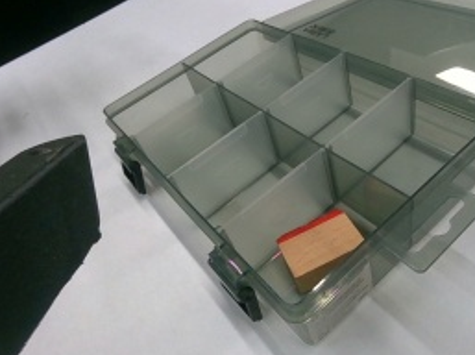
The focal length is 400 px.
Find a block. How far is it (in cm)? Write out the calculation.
Location: (320, 246)
Opposite edges: (289, 267), (359, 230)
Span in pixels = √((359 − 289)² + (267 − 230)²) = 79 px
Actual span ≈ 3.6 cm
Depth = focal length × actual span / span in pixels = 400 × 3.6 / 79 = 18.2 cm
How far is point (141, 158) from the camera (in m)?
0.224
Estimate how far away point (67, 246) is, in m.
0.075
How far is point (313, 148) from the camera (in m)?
0.197
